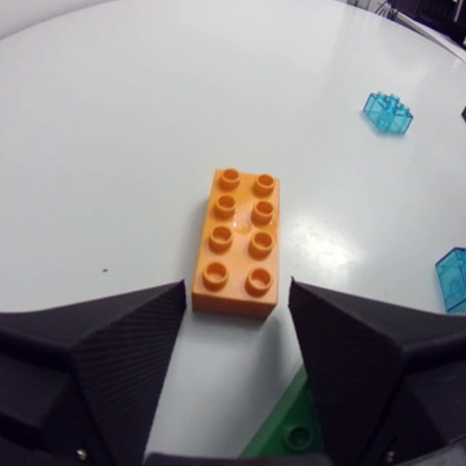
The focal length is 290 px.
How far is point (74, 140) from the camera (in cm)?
16.9
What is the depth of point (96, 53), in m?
0.257
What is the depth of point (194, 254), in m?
0.130
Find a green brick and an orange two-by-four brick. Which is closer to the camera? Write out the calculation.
Green brick: at (285, 425), depth ≈ 7.9 cm
Orange two-by-four brick: at (238, 242), depth ≈ 11.5 cm
Depths: 7.9 < 11.5
Answer: green brick
